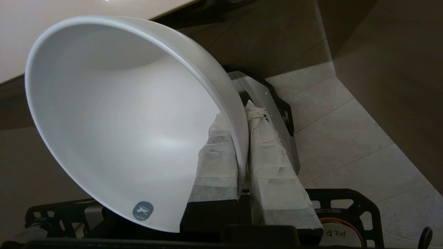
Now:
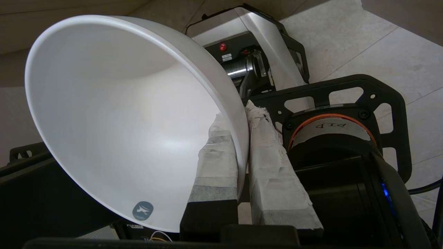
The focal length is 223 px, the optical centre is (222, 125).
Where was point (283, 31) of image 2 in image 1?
[273, 91]
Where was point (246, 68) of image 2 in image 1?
hidden
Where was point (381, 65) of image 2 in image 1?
[350, 120]
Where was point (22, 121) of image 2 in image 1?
[13, 162]
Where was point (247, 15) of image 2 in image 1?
[244, 78]
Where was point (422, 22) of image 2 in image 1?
[385, 124]
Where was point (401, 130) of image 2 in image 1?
[377, 228]
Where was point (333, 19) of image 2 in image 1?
[313, 81]
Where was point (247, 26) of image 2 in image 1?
[243, 87]
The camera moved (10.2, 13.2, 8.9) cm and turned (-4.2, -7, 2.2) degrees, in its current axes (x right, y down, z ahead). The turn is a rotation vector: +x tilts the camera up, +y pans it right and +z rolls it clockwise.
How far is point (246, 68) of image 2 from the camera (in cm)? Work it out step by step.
Same point in image 1: hidden, so can't triangulate
Depth by eye ≈ 92.9 cm
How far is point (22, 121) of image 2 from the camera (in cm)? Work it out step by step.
Same point in image 1: (13, 162)
Lens distortion: small
Corrected for the turn = (13, 162) rotated by (4.2, 7, -2.2) degrees = (62, 149)
Disparity in x = 62 - 22 = 40 px
Pixels from centre = 62 - 222 = -160 px
Depth = (focal length × move right - pixels from centre × move ahead) / disparity = (223 × 10.2 - (-160) × 8.9) / 40 = (2274.6 - (-1424)) / 40 = 3698.6 / 40 = 92.5 cm
